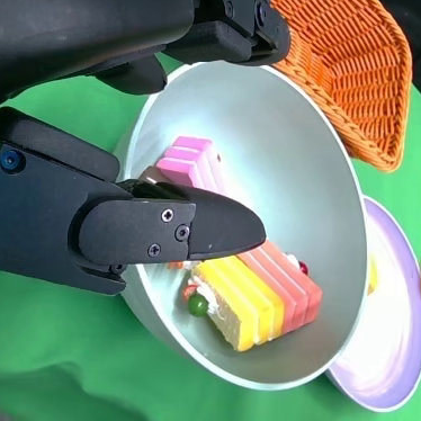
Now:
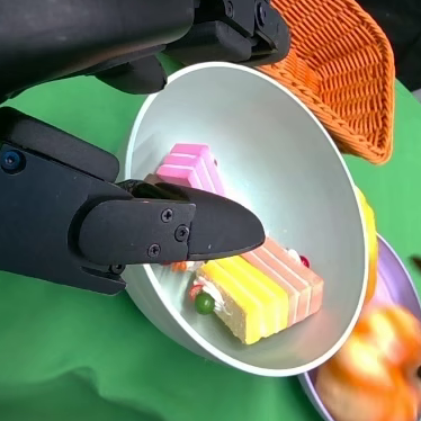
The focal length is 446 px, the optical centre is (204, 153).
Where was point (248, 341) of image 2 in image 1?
[240, 348]
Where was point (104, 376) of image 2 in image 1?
[88, 372]
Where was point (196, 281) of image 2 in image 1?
[191, 281]
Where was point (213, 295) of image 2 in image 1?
[207, 297]
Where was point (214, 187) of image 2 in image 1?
[215, 184]
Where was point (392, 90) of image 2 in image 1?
[407, 95]
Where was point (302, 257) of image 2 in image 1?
[301, 263]
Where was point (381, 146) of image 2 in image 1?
[391, 154]
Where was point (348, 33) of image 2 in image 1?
[367, 32]
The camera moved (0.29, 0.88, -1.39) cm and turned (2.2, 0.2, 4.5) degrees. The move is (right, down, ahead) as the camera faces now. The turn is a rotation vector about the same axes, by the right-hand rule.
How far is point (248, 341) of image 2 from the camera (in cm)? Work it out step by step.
In image 1: (240, 348)
Lens distortion: small
Corrected for the turn = (240, 348) rotated by (-2.2, -0.2, -4.5) degrees = (255, 365)
Shift in y = 365 - 341 = 24 px
Pixels from centre = 365 - 153 = 212 px
Depth = (focal length * move down - pixels from centre * move ahead) / shift = (446 * 0.88 - 212 * (-1.39)) / 24 = (392.48 - (-294.68)) / 24 = 687.16 / 24 = 28.6 cm
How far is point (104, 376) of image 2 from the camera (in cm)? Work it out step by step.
In image 1: (88, 372)
Lens distortion: small
Corrected for the turn = (88, 372) rotated by (-2.2, -0.2, -4.5) degrees = (103, 403)
Shift in y = 403 - 376 = 27 px
Pixels from centre = 403 - 153 = 250 px
Depth = (focal length * move down - pixels from centre * move ahead) / shift = (446 * 0.88 - 250 * (-1.39)) / 27 = (392.48 - (-347.5)) / 27 = 739.98 / 27 = 27.4 cm
